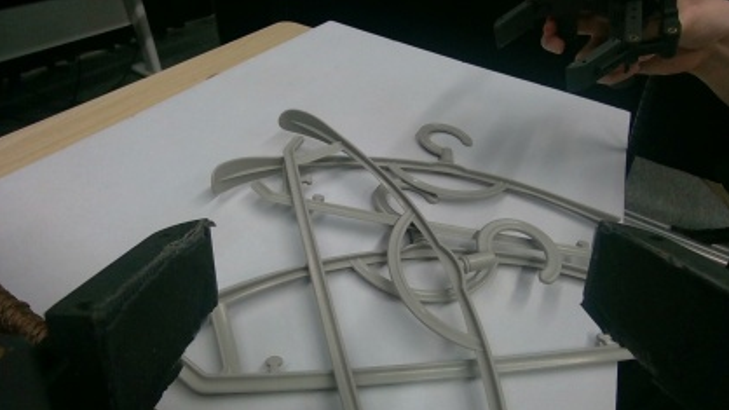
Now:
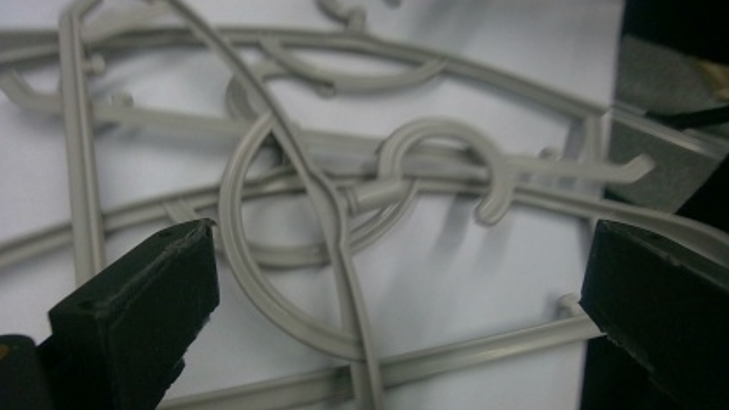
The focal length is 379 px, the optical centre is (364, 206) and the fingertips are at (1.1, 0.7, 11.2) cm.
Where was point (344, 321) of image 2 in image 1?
[470, 331]
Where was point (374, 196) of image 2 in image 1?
[479, 260]
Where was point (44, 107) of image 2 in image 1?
[275, 199]
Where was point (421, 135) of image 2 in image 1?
[501, 228]
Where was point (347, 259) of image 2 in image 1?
[468, 295]
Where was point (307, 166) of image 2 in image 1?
[437, 241]
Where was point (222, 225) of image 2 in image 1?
[391, 272]
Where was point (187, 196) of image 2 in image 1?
[362, 256]
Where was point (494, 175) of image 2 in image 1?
[549, 255]
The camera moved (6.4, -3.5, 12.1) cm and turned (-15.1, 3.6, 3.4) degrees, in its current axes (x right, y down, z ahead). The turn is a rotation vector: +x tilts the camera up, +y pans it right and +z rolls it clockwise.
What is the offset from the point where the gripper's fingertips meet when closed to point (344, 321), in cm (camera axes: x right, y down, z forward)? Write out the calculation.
In image 1: (470, 331)
Lens distortion: small
With the camera's turn undone = (470, 331) rotated by (15.1, -3.6, -3.4) degrees = (444, 221)
Parallax in x = 444 - 344 = 100 px
Pixels from centre = 444 - 364 = 80 px
Depth = (focal length * move right - pixels from centre * move ahead) / parallax = (379 * 6.4 - 80 * 12.1) / 100 = (2425.6 - 968) / 100 = 1457.6 / 100 = 14.6 cm
Right of the camera = (x - centre x) * depth / focal length = (344 - 364) * 14.6 / 379 = -0.8 cm
Down from the camera = (y - centre y) * depth / focal length = (321 - 206) * 14.6 / 379 = 4.4 cm
From the fingertips = (right, down, depth) - fingertips = (-0.8, 4.4, 14.6) - (1.1, 0.7, 11.2) = (-1.9, 3.7, 3.4) cm
Between the fingers? no
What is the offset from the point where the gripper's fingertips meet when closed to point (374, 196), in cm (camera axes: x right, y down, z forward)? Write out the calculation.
In image 1: (479, 260)
Lens distortion: small
With the camera's turn undone = (479, 260) rotated by (15.1, -3.6, -3.4) degrees = (453, 153)
Parallax in x = 453 - 374 = 79 px
Pixels from centre = 453 - 364 = 89 px
Depth = (focal length * move right - pixels from centre * move ahead) / parallax = (379 * 6.4 - 89 * 12.1) / 79 = (2425.6 - 1076.9) / 79 = 1348.7 / 79 = 17.1 cm
Right of the camera = (x - centre x) * depth / focal length = (374 - 364) * 17.1 / 379 = 0.5 cm
Down from the camera = (y - centre y) * depth / focal length = (196 - 206) * 17.1 / 379 = -0.5 cm
From the fingertips = (right, down, depth) - fingertips = (0.5, -0.5, 17.1) - (1.1, 0.7, 11.2) = (-0.6, -1.2, 5.9) cm
Between the fingers? no
